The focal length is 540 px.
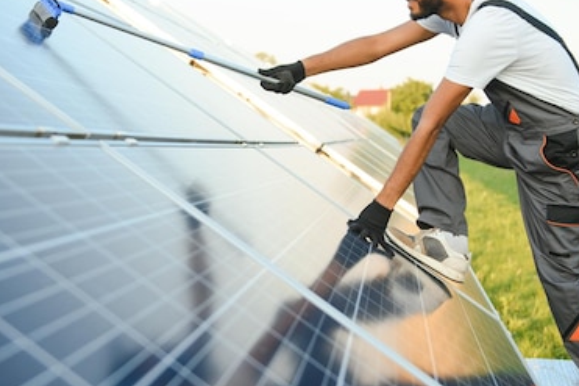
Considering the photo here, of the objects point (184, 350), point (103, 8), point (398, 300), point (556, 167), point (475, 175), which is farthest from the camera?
point (475, 175)

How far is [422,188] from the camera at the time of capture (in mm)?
3731

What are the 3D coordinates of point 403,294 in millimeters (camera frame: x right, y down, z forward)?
(504, 453, 2439)

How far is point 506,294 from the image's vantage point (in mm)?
6387

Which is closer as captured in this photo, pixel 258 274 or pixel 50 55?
pixel 258 274

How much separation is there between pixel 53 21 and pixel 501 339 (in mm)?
2881

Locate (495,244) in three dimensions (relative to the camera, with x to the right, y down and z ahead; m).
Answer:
(3.27, 0.83, 8.83)

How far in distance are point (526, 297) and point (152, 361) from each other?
6.19 m

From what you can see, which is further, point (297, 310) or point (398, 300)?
point (398, 300)

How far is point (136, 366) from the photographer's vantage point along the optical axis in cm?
92

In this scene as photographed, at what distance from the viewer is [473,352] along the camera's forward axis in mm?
2234

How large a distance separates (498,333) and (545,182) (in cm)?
93

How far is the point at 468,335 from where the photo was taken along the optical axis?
7.95ft

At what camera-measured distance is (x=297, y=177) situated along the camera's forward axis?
3528 mm

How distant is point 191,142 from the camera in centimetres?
270

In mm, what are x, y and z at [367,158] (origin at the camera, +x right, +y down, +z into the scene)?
(1001, -442, 7097)

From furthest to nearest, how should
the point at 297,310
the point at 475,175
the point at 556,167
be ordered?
the point at 475,175, the point at 556,167, the point at 297,310

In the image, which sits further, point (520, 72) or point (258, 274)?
point (520, 72)

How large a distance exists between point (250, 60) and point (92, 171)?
26.8 ft

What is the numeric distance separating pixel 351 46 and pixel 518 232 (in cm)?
671

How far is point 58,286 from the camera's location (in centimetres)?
99

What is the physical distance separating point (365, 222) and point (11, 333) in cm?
221

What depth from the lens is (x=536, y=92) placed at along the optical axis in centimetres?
316
